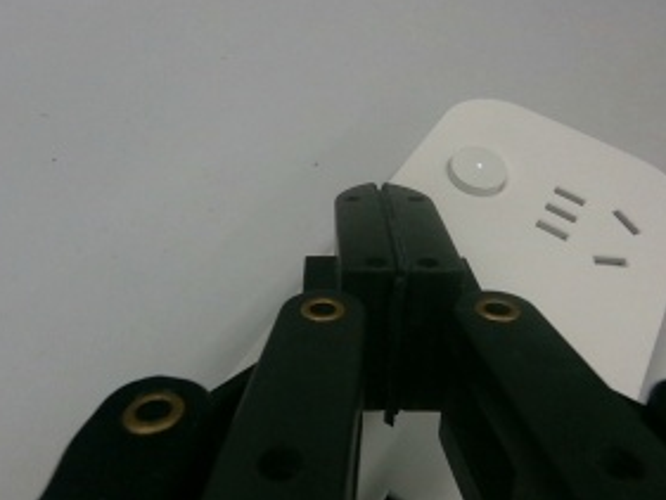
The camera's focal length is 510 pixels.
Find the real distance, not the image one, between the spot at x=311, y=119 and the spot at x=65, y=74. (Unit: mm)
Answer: 95
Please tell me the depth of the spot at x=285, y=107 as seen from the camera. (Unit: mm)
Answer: 187
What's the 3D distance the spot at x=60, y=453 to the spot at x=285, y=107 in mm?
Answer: 129
